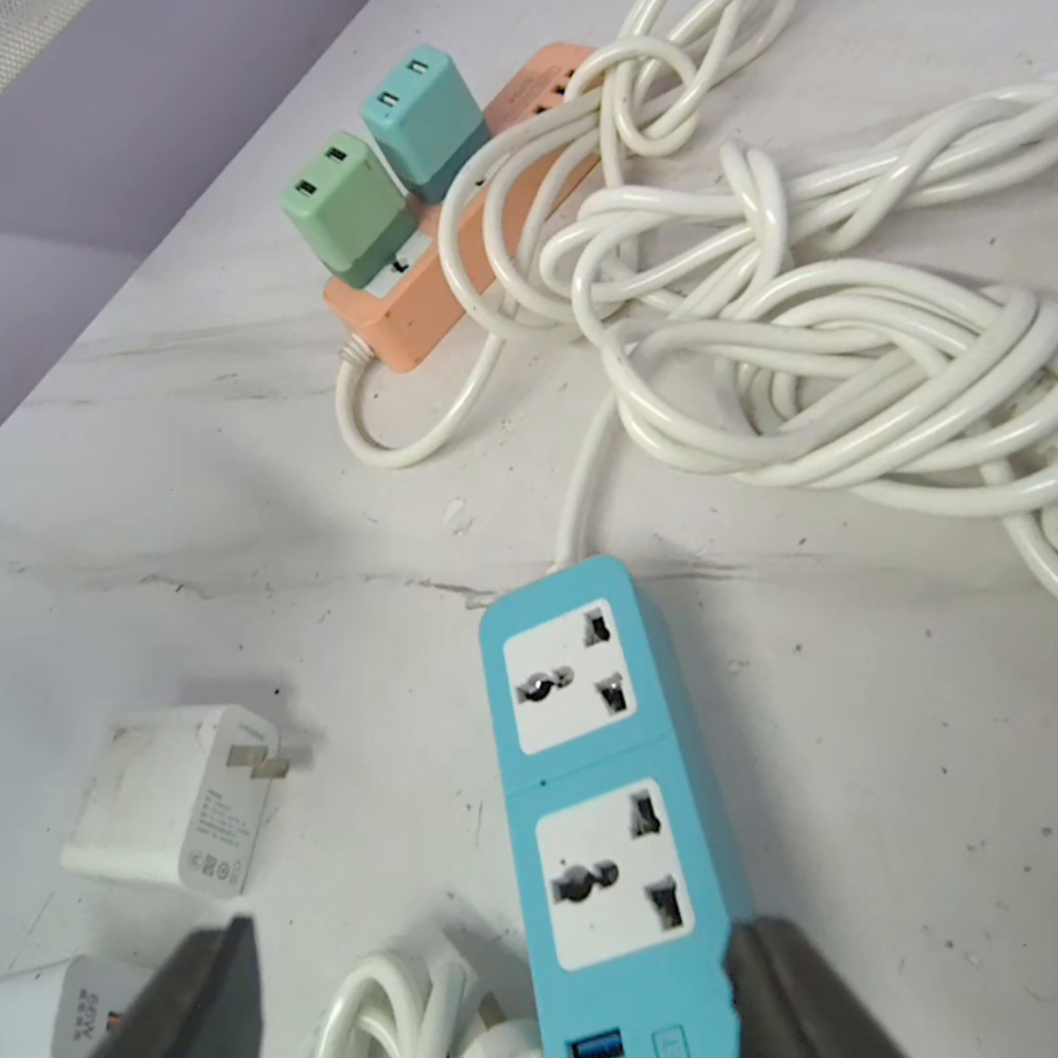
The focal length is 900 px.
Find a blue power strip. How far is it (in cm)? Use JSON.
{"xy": [624, 853], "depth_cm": 21.6}
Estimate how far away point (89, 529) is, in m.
0.45
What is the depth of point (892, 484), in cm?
24.7
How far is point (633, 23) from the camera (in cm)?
36.9
